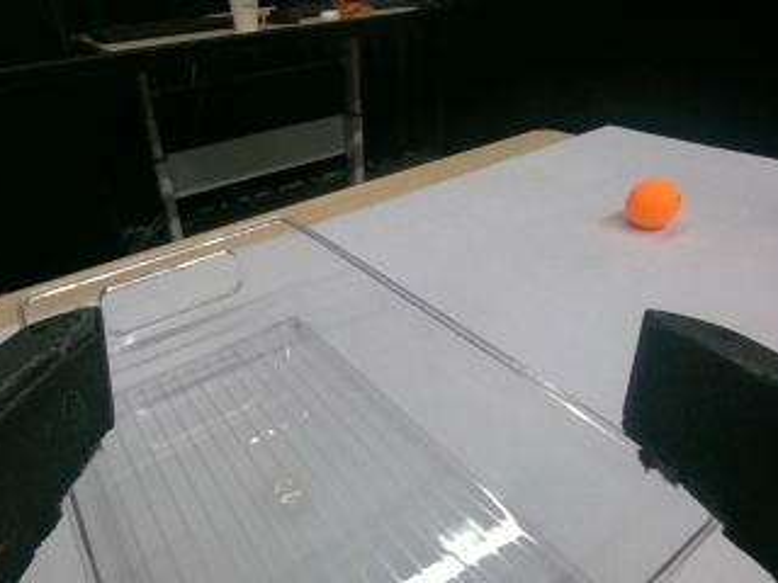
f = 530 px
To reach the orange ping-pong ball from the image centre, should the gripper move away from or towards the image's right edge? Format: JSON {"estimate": "towards"}
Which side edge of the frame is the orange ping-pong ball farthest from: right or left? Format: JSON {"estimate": "left"}
